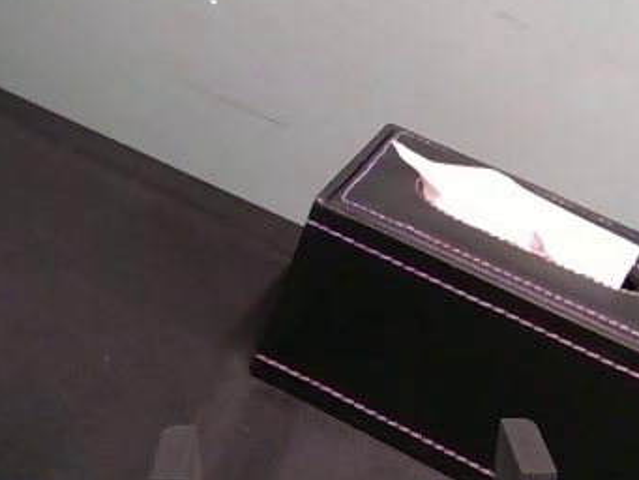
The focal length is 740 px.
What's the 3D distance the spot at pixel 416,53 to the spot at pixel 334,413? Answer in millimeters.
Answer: 421 millimeters
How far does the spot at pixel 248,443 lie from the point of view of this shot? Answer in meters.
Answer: 0.307 meters
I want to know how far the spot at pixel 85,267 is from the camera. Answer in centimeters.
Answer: 36.9 centimeters
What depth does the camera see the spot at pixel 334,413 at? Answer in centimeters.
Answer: 33.6 centimeters
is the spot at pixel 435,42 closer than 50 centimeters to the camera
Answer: no
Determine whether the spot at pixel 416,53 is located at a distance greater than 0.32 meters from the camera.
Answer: yes
